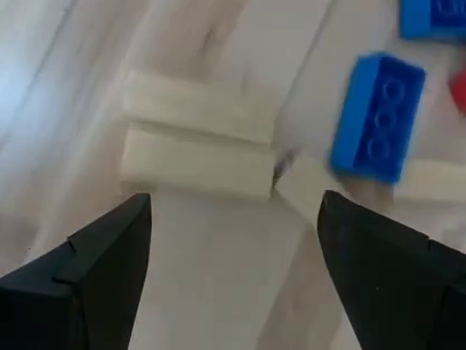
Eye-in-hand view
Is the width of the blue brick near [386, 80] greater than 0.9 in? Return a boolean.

True

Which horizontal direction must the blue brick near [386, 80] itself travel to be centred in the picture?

Left.

